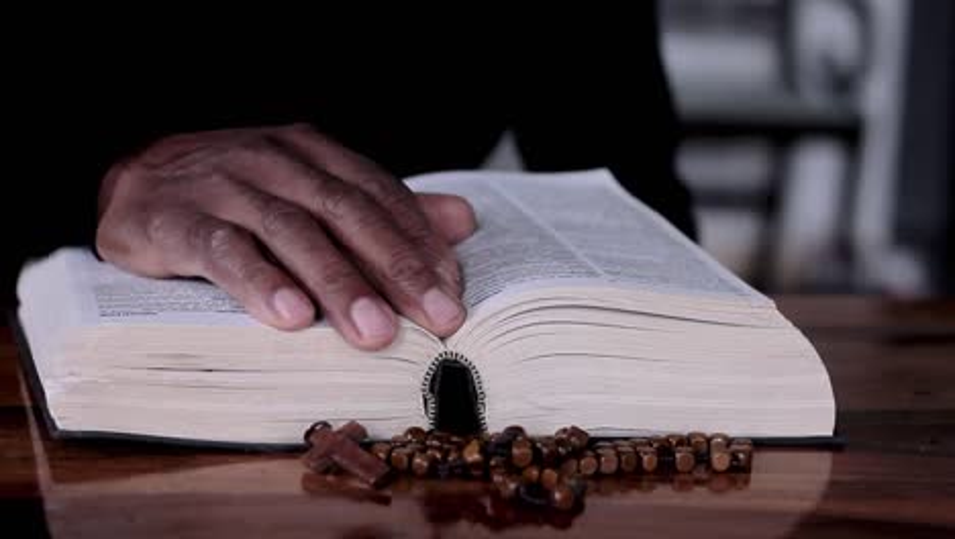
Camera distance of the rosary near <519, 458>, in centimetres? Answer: approximately 77.3 centimetres
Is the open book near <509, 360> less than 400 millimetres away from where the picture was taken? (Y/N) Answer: N
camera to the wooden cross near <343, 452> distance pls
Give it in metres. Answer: approximately 0.777 metres
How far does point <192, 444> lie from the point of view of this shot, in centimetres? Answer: approximately 79.8 centimetres
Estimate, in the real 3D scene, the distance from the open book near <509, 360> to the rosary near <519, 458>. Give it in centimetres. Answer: approximately 5.2 centimetres
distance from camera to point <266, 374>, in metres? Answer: approximately 0.803 metres
